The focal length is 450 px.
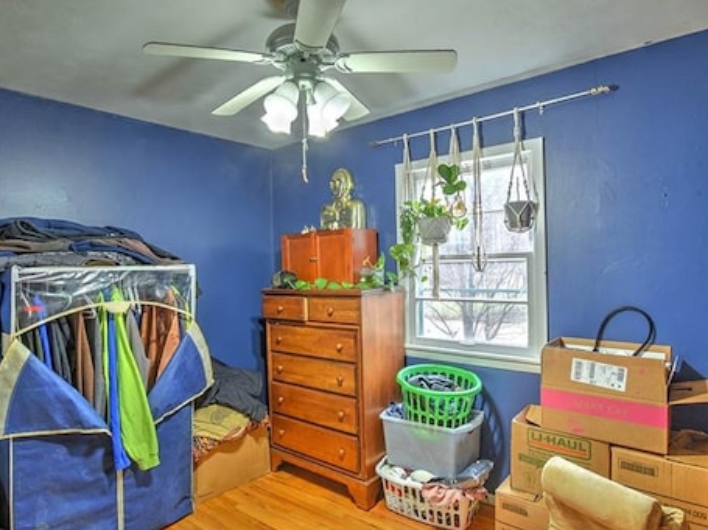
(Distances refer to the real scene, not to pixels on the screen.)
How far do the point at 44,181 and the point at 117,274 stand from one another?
2.80 feet

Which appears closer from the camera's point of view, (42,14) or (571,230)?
(42,14)

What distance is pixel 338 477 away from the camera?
2.68 metres

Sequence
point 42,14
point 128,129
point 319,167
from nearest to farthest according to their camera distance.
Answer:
1. point 42,14
2. point 128,129
3. point 319,167

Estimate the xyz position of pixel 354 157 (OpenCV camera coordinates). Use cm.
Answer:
(-1, -76, 326)

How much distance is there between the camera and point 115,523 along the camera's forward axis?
2.13m

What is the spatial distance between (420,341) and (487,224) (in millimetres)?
836

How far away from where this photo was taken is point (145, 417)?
2.18 m

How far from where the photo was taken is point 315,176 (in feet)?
11.5

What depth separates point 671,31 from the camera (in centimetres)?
210

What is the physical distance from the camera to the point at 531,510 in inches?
79.0

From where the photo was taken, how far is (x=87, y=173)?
270 cm

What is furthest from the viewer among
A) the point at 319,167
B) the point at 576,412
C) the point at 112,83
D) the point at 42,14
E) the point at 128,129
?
the point at 319,167

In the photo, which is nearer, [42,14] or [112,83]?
[42,14]

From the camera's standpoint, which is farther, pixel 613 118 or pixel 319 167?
pixel 319 167

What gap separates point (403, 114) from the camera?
3.01 metres

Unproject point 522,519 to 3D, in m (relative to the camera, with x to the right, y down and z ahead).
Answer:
(0.73, 1.12, 2.03)

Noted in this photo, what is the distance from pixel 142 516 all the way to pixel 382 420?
136 cm

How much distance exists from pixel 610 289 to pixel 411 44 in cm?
152

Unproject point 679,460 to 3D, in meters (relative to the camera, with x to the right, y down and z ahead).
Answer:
(1.23, 0.75, 1.81)

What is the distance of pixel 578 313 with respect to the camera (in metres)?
2.42

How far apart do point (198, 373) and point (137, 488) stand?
2.07 feet

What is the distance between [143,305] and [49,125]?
1.24m
